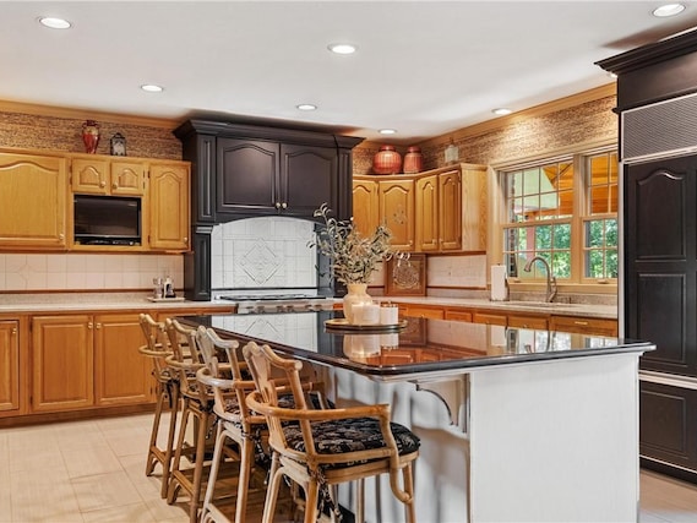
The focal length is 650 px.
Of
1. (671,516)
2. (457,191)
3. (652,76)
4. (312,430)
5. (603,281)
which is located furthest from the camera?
(457,191)

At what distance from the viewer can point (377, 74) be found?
14.8 feet

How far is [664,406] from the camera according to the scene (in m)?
3.63

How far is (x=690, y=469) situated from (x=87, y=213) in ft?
15.5

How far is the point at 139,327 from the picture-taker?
5.21m

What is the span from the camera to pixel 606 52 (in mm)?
4013

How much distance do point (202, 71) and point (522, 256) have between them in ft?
10.7

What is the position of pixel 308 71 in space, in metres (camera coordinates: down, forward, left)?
(-1.30, 4.46, 0.28)

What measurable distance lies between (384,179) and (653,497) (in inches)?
165

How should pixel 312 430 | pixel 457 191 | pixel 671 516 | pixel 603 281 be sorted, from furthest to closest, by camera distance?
pixel 457 191 > pixel 603 281 > pixel 671 516 > pixel 312 430

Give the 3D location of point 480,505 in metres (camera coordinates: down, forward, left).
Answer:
(0.82, 2.19, -0.45)

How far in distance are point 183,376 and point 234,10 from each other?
1896mm

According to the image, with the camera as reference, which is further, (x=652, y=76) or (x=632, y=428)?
(x=652, y=76)

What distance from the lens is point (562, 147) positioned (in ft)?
17.4

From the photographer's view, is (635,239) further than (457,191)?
No

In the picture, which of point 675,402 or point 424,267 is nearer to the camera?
point 675,402

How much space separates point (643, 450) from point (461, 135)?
3.62 meters

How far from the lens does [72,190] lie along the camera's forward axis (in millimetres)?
5308

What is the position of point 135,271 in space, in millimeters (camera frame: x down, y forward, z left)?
(89, 5872, 1924)

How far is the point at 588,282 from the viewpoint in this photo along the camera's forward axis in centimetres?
517

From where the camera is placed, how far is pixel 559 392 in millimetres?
2354

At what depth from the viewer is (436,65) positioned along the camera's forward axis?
433 cm

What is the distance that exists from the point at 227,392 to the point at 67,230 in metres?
3.01
